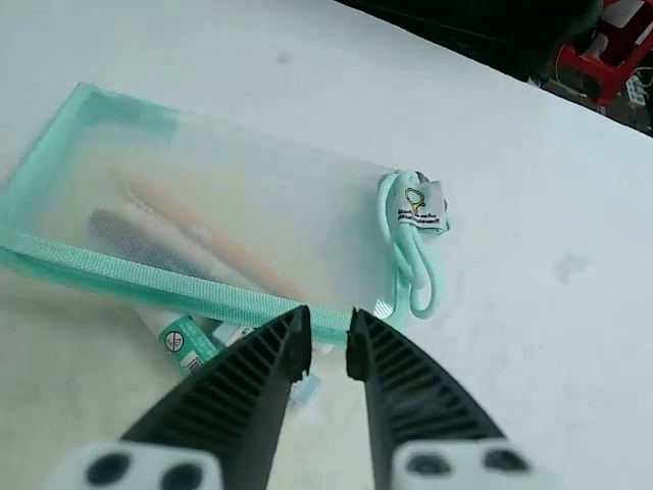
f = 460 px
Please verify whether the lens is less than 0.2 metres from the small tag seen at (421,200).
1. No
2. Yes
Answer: 1
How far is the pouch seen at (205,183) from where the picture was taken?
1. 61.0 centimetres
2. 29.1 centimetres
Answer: 2
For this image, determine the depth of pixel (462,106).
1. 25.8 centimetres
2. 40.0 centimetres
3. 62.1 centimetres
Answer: 2
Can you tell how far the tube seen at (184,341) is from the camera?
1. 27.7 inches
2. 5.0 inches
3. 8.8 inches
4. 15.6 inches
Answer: 3
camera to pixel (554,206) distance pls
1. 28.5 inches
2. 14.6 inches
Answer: 2
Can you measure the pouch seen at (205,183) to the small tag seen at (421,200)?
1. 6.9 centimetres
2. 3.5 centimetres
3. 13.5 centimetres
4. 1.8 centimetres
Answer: 3
